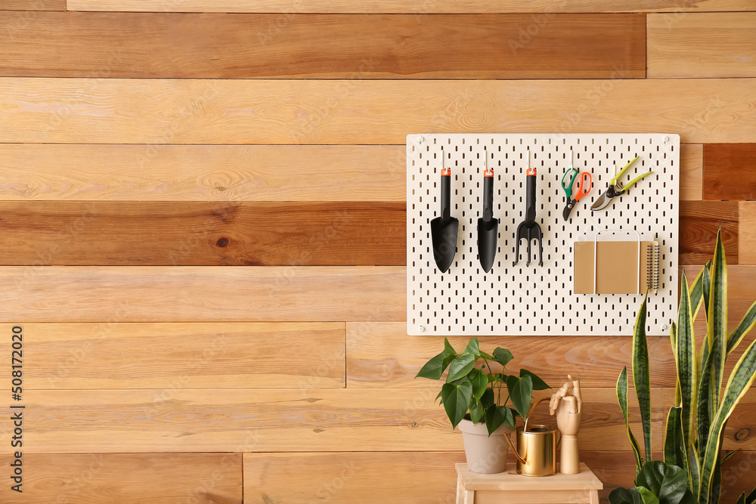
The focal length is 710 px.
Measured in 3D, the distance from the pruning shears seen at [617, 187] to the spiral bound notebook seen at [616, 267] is 0.2 meters.
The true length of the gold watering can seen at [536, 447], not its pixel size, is 0.2 meters.
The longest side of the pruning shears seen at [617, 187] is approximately 0.2 meters.
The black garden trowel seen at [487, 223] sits 2.0 meters from the camera.
